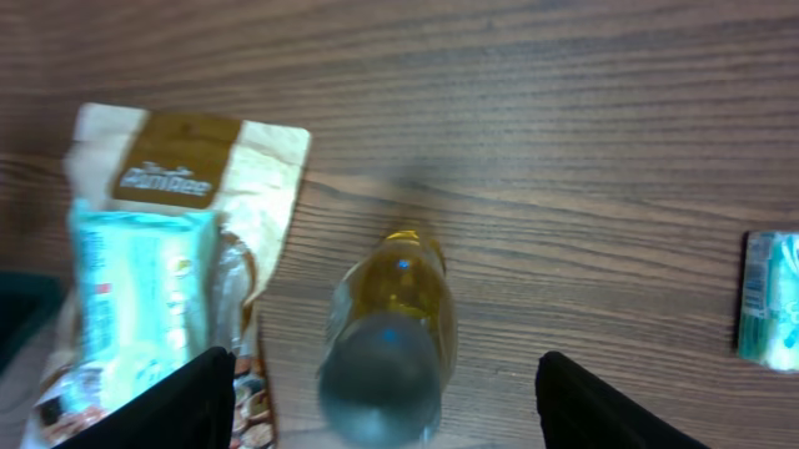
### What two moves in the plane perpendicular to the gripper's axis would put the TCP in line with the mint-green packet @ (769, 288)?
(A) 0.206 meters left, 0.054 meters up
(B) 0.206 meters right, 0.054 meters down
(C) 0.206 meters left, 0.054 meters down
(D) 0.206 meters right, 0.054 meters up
(B)

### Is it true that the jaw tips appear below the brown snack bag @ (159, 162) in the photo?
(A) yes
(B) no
(A)

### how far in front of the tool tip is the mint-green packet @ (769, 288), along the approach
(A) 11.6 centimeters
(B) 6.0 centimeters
(A)

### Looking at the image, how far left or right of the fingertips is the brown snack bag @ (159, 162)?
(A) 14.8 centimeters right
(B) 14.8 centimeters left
(B)

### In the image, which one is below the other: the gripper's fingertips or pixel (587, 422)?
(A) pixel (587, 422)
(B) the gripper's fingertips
(A)

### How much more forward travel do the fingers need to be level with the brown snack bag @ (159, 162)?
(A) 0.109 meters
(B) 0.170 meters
(B)

